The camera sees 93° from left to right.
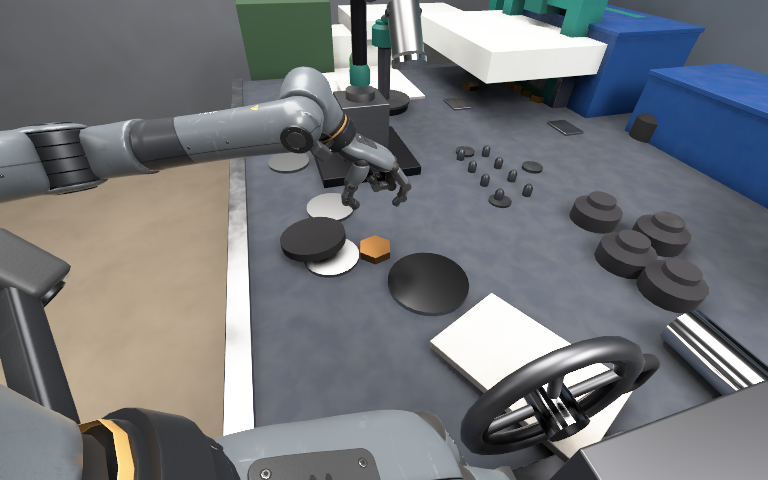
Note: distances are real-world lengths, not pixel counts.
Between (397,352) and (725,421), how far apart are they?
39.6 cm

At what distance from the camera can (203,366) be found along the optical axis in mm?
1390

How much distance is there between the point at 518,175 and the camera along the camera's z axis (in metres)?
0.985

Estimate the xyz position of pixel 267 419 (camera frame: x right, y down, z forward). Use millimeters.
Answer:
(-157, 242, 493)

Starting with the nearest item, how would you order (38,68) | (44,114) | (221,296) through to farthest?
(221,296) → (38,68) → (44,114)

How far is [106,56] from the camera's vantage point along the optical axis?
2.363 m

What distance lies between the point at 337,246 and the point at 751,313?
752 mm

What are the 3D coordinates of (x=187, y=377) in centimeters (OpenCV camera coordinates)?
(-72.8, 50.9, 135.6)

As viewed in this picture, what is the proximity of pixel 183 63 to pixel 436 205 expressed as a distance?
2.489 metres

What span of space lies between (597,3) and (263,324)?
1371 millimetres

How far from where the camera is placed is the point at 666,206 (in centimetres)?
88.9

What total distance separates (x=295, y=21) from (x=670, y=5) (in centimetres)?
184.2

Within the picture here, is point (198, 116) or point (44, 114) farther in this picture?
point (44, 114)

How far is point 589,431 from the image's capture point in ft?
1.496

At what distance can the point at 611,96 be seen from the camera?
126.0cm

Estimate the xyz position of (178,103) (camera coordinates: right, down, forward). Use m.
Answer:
(-1.491, -0.990, 2.655)

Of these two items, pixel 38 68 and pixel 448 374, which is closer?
pixel 448 374

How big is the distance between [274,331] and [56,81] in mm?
2879

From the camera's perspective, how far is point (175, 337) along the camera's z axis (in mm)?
1484

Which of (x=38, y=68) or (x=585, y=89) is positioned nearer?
(x=585, y=89)

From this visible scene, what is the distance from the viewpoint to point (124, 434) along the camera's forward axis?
76mm

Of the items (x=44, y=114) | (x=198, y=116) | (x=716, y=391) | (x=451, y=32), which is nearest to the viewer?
(x=198, y=116)

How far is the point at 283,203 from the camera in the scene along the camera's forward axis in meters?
0.867
